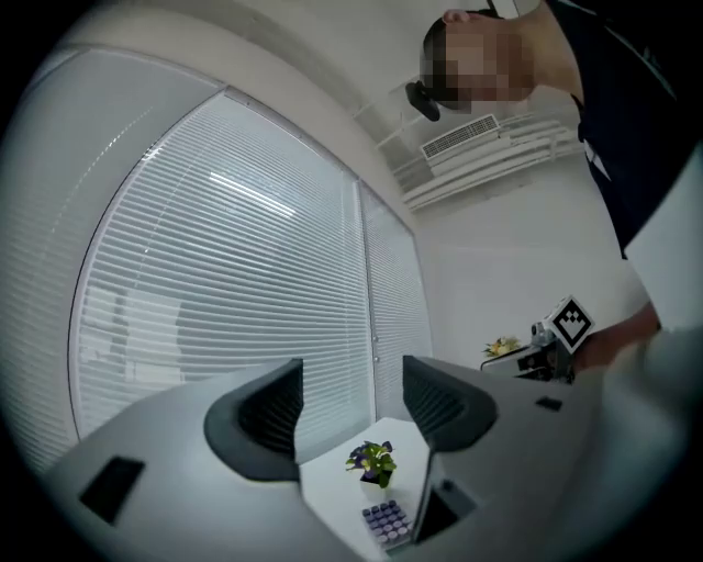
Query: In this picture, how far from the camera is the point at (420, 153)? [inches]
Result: The depth is 64.2 inches.
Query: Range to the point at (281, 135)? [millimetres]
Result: Maybe 621 millimetres.
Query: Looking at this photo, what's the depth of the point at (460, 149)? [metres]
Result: It's roughly 1.201 metres from the lens.
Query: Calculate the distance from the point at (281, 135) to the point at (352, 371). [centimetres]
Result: That's roughly 116.5 centimetres.
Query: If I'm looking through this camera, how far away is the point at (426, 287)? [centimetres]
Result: Roughly 176.1 centimetres from the viewpoint.
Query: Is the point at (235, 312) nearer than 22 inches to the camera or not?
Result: Yep.
